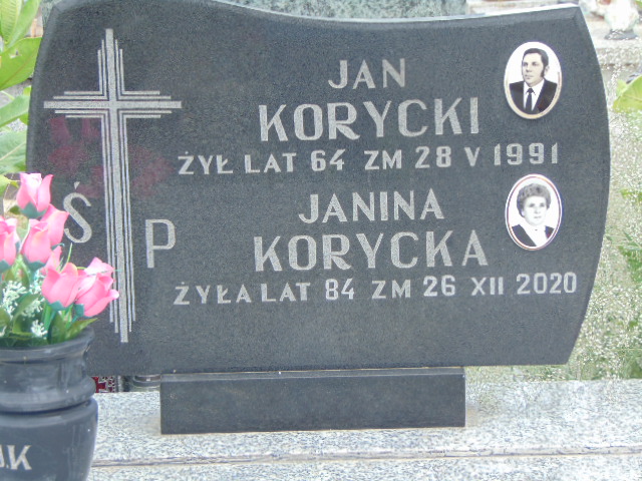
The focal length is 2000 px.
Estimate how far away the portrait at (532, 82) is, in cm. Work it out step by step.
Edge pixels: (533, 47), (533, 115)
Real size: about 10.4 cm
Size in the image = 115 - 47 = 68 px
Distance = focal length * real size / size in the image = 2000 * 10.4 / 68 = 305.9 cm
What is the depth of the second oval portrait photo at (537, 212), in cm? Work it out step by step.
Edge pixels: (533, 174), (533, 249)
Real size: about 11.7 cm
Size in the image = 249 - 174 = 75 px
Distance = focal length * real size / size in the image = 2000 * 11.7 / 75 = 312.0 cm
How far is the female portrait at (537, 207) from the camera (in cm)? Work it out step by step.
Edge pixels: (533, 174), (533, 249)
Real size: about 11.7 cm
Size in the image = 249 - 174 = 75 px
Distance = focal length * real size / size in the image = 2000 * 11.7 / 75 = 312.0 cm
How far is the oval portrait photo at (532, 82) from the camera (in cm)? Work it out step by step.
Edge pixels: (532, 47), (532, 117)
Real size: about 10.8 cm
Size in the image = 117 - 47 = 70 px
Distance = focal length * real size / size in the image = 2000 * 10.8 / 70 = 308.6 cm
